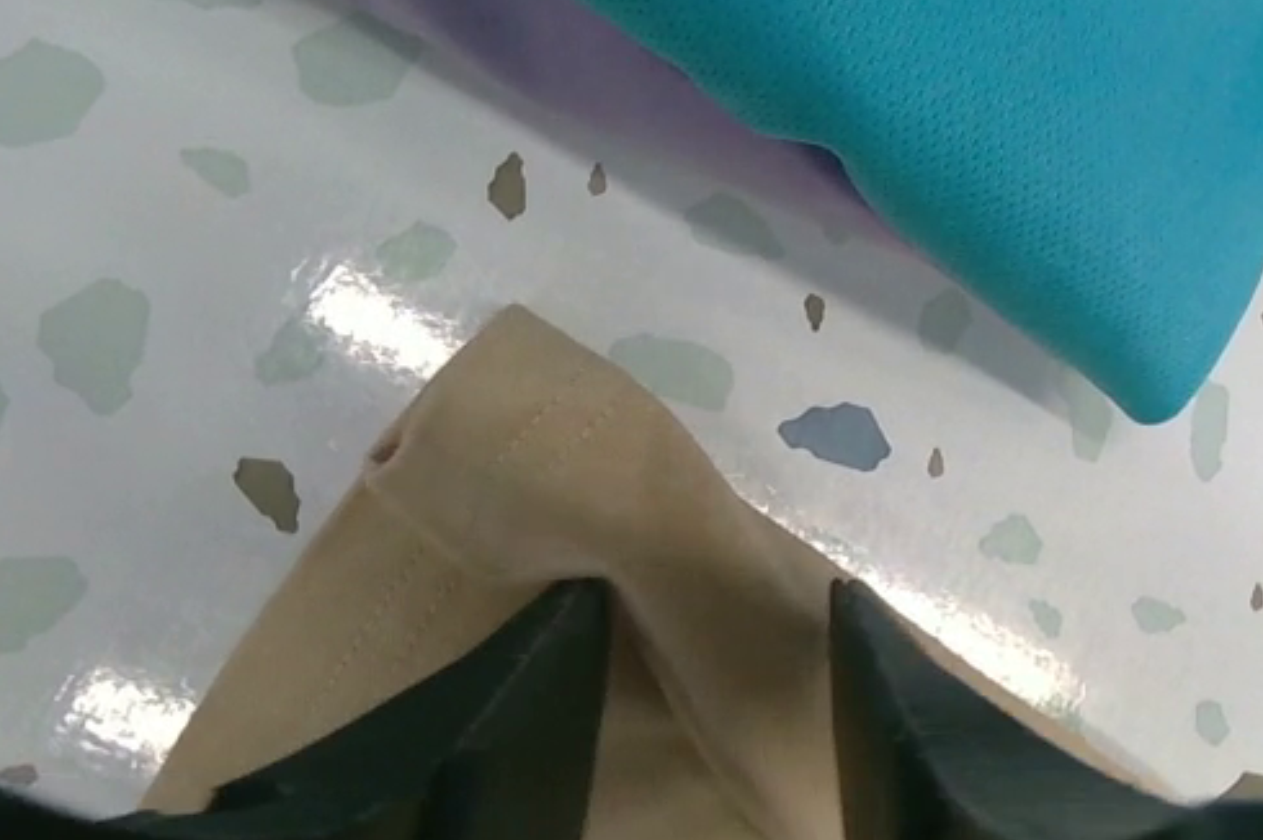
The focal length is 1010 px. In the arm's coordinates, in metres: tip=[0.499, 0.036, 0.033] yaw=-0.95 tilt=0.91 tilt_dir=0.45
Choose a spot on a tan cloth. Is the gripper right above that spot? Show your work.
Tan cloth: pixel (534, 467)
Spot straight below the gripper: (706, 595)
Error right in the picture ≈ -0.027 m
Error up in the picture ≈ 0.019 m
Picture right, in the arm's axes = (cos(yaw), sin(yaw)) = (cos(-0.95), sin(-0.95)) = (0.582, -0.813)
Picture up, in the arm's axes = (-sin(yaw), cos(yaw)) = (0.813, 0.582)
Move = error right × picture right + error up × picture up = -0.027 × (0.582, -0.813) + 0.019 × (0.813, 0.582) = (0.000, 0.033) m
Goal = tip + move = (0.499, 0.036) + (0.000, 0.033) = (0.499, 0.069) m
Distance to move = √(0.000² + 0.033²) = 0.033 m
Lined up (within 0.02 m)? 0.033 ≥ 0.02, so no
